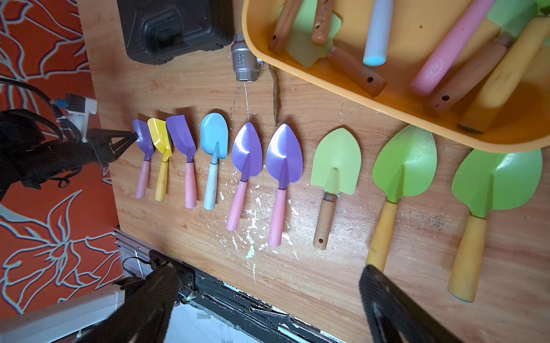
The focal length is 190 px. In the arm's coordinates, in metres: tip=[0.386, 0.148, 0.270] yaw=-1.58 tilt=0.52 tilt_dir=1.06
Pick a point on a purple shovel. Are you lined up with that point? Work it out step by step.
Purple shovel: pixel (285, 161)
Where the gripper would land: (339, 168)
Gap right in the image ≈ -0.093 m
Gap up in the image ≈ 0.003 m
Image right, in the arm's axes = (cos(yaw), sin(yaw)) = (cos(-1.58), sin(-1.58)) = (-0.009, -1.000)
Image up, in the arm's axes = (-sin(yaw), cos(yaw)) = (1.000, -0.009)
Move = gap right × image right + gap up × image up = -0.093 × (-0.009, -1.000) + 0.003 × (1.000, -0.009) = (0.004, 0.093) m
New position = tip + move = (0.386, 0.148) + (0.004, 0.093) = (0.390, 0.241) m
Length of the move = √(0.004² + 0.093²) = 0.093 m
Lined up (within 0.02 m)? 0.093 ≥ 0.02, so no
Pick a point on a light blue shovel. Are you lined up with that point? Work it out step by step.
Light blue shovel: pixel (214, 135)
Where the gripper would land: (339, 168)
Gap right in the image ≈ -0.253 m
Gap up in the image ≈ 0.042 m
Image right, in the arm's axes = (cos(yaw), sin(yaw)) = (cos(-1.58), sin(-1.58)) = (-0.009, -1.000)
Image up, in the arm's axes = (-sin(yaw), cos(yaw)) = (1.000, -0.009)
Move = gap right × image right + gap up × image up = -0.253 × (-0.009, -1.000) + 0.042 × (1.000, -0.009) = (0.044, 0.253) m
New position = tip + move = (0.386, 0.148) + (0.044, 0.253) = (0.430, 0.401) m
Length of the move = √(0.044² + 0.253²) = 0.257 m
Lined up (within 0.02 m)? 0.257 ≥ 0.02, so no
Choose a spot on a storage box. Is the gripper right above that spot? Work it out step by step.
Storage box: pixel (419, 27)
Where the gripper would land: (339, 168)
Gap right in the image ≈ 0.080 m
Gap up in the image ≈ 0.176 m
Image right, in the arm's axes = (cos(yaw), sin(yaw)) = (cos(-1.58), sin(-1.58)) = (-0.009, -1.000)
Image up, in the arm's axes = (-sin(yaw), cos(yaw)) = (1.000, -0.009)
Move = gap right × image right + gap up × image up = 0.080 × (-0.009, -1.000) + 0.176 × (1.000, -0.009) = (0.175, -0.082) m
New position = tip + move = (0.386, 0.148) + (0.175, -0.082) = (0.561, 0.066) m
Length of the move = √(0.175² + (-0.082)²) = 0.193 m
Lined up (within 0.02 m)? 0.193 ≥ 0.02, so no
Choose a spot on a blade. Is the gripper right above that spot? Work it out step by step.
Blade: pixel (176, 124)
Where the gripper would land: (339, 168)
Gap right in the image ≈ -0.344 m
Gap up in the image ≈ 0.061 m
Image right, in the arm's axes = (cos(yaw), sin(yaw)) = (cos(-1.58), sin(-1.58)) = (-0.009, -1.000)
Image up, in the arm's axes = (-sin(yaw), cos(yaw)) = (1.000, -0.009)
Move = gap right × image right + gap up × image up = -0.344 × (-0.009, -1.000) + 0.061 × (1.000, -0.009) = (0.064, 0.343) m
New position = tip + move = (0.386, 0.148) + (0.064, 0.343) = (0.450, 0.491) m
Length of the move = √(0.064² + 0.343²) = 0.349 m
Lined up (within 0.02 m)? 0.349 ≥ 0.02, so no
